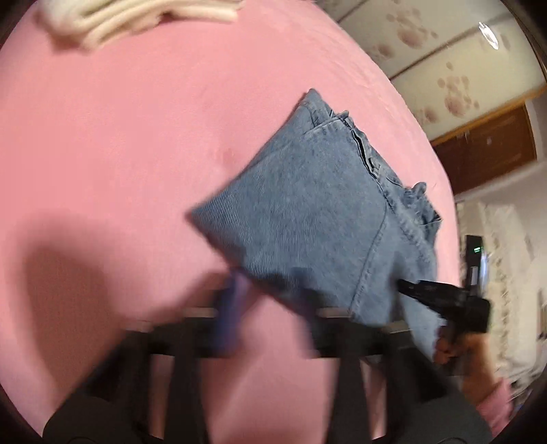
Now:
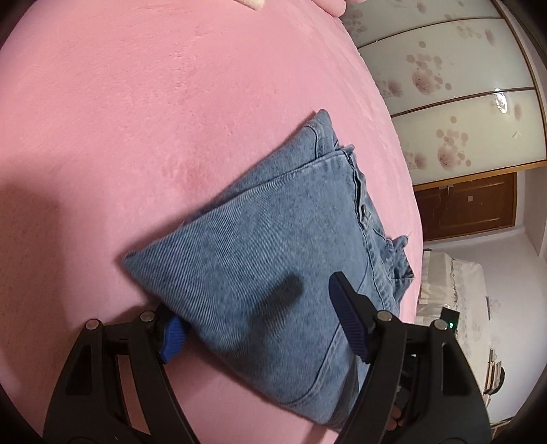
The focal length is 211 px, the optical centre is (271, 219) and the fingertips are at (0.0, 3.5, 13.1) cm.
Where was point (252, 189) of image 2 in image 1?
[271, 155]
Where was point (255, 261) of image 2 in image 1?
[282, 204]
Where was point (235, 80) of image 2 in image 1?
[236, 87]
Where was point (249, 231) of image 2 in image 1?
[274, 183]
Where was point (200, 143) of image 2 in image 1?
[225, 135]
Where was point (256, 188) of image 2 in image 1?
[273, 153]
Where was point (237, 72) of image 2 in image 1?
[234, 83]
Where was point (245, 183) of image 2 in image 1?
[264, 153]
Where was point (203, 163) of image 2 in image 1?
[232, 147]
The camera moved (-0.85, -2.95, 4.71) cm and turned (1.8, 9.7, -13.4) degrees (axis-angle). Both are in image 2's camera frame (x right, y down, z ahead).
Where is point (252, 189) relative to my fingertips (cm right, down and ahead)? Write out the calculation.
In image 1: (271, 155)
Lens distortion: too large to triangulate
Estimated depth ~ 12.1 cm
Right of the camera = (x - centre x) * depth / focal length = (252 - 271) * 12.1 / 211 = -1.1 cm
Down from the camera = (y - centre y) * depth / focal length = (189 - 219) * 12.1 / 211 = -1.7 cm
Offset = (right, down, depth) - fingertips = (-1.1, -1.7, 12.1) - (0.0, 3.5, 13.1) = (-1.1, -5.2, -1.0) cm
Between the fingers? no
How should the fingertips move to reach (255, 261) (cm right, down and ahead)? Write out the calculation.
In image 1: (282, 204)
Lens distortion: small
With the camera's turn undone = (282, 204) rotated by (-1.8, -9.7, 13.4) degrees = (249, 209)
Parallax in y = 209 - 261 = -52 px
Pixels from centre = 209 - 219 = -10 px
Depth = (focal length * move down - pixels from centre * move ahead) / parallax = (211 * (-2.95) - (-10) * 4.71) / (-52) = (-622.45 - (-47.1)) / (-52) = -575.35 / (-52) = 11.1 cm
Right of the camera = (x - centre x) * depth / focal length = (255 - 271) * 11.1 / 211 = -0.8 cm
Down from the camera = (y - centre y) * depth / focal length = (261 - 219) * 11.1 / 211 = 2.2 cm
Offset = (right, down, depth) - fingertips = (-0.8, 2.2, 11.1) - (0.0, 3.5, 13.1) = (-0.8, -1.3, -2.0) cm
Between the fingers? maybe
